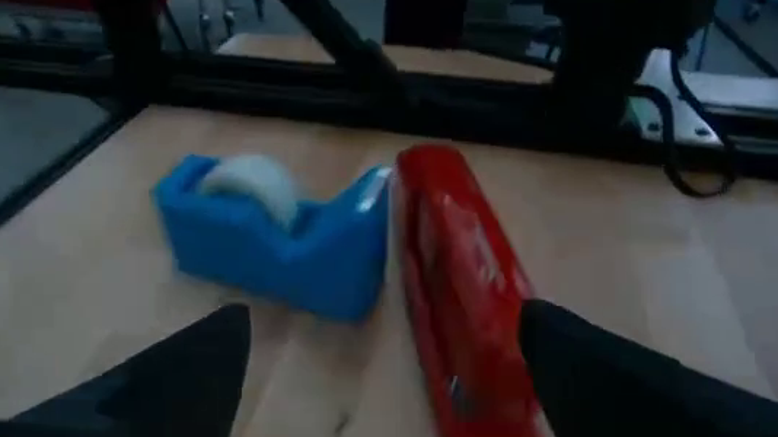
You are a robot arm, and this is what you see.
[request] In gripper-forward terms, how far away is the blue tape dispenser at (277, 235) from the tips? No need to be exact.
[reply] 118 mm.
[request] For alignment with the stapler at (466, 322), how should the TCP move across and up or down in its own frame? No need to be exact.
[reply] Right 37 mm, then down 31 mm.
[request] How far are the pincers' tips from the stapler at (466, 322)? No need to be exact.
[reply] 72 mm.
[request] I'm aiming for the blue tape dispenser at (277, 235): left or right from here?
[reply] Left.
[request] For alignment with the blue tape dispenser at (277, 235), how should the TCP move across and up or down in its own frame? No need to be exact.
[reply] Left 38 mm, then down 20 mm.
